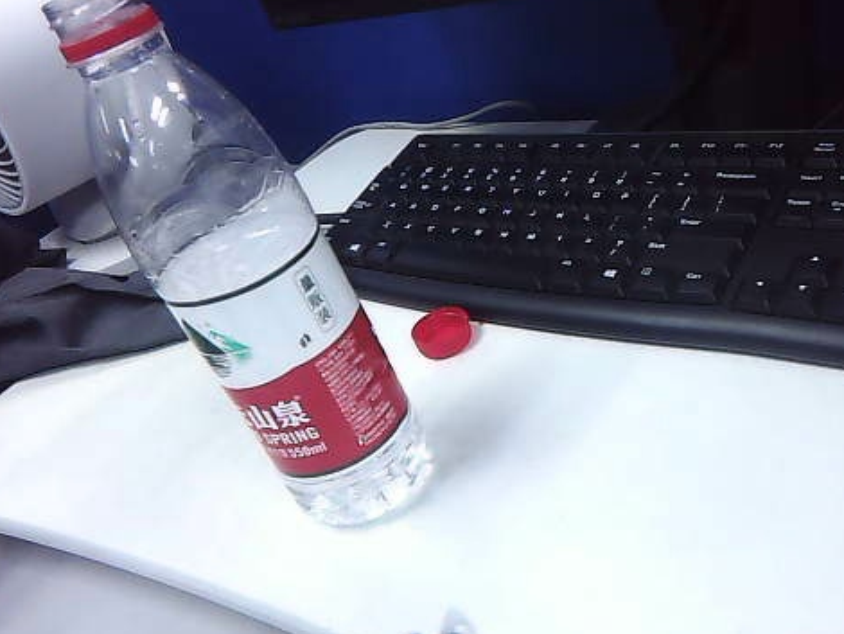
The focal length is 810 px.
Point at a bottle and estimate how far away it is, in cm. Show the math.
Location: (212, 212)
Endpoints: (158, 290), (309, 207)
Apparent size = sqrt((309 - 158)**2 + (290 - 207)**2) = 172 px
Actual size ~ 5.9 cm
Depth = focal length * actual size / apparent size = 810 * 5.9 / 172 = 27.8 cm
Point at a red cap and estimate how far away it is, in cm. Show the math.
Location: (444, 333)
Endpoints: (416, 346), (469, 319)
Apparent size = sqrt((469 - 416)**2 + (346 - 319)**2) = 59 px
Actual size ~ 3.2 cm
Depth = focal length * actual size / apparent size = 810 * 3.2 / 59 = 43.9 cm
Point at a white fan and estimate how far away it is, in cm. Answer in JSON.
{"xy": [4, 126], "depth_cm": 59.3}
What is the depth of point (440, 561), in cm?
33.1
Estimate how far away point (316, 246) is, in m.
0.297
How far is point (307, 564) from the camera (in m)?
0.349
